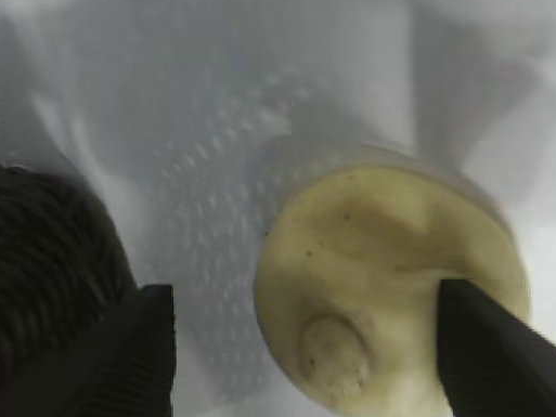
Question: The point at (87,159) and the pastry @ (379,278): which of them is farther from the lens?
Answer: the point at (87,159)

Question: What is the distance between the point at (95,93) and the pastry @ (379,278), measured point to point? Roughly is fine.
Answer: 101 mm

Question: Please tell me whether the point at (533,95) or the point at (68,279) is farther from the camera.
Answer: the point at (68,279)

Question: how far is it the point at (250,95) to the point at (105,183)
Roughly is fine.
Answer: 62 mm

Question: The point at (105,183) farther than the point at (250,95) by? Roughly is fine.
Answer: 33 mm

